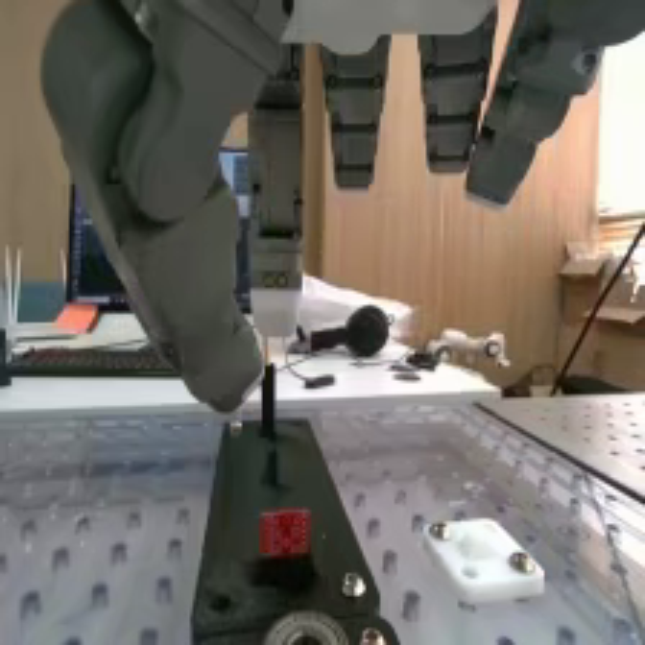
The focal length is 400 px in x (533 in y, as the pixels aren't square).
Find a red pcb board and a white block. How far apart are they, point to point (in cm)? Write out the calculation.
Red pcb board: at (286, 534), depth ≈ 16.1 cm
White block: at (488, 562), depth ≈ 17.1 cm
Gap in the image plane ≈ 8.8 cm
Depth gap = 17.1 − 16.1 = 1.0 cm
Total distance = √(gap in the image plane² + depth gap²) = √(8.8² + 1.0²) = 8.9 cm
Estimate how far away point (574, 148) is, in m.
3.016
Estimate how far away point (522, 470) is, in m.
0.274
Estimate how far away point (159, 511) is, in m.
0.218
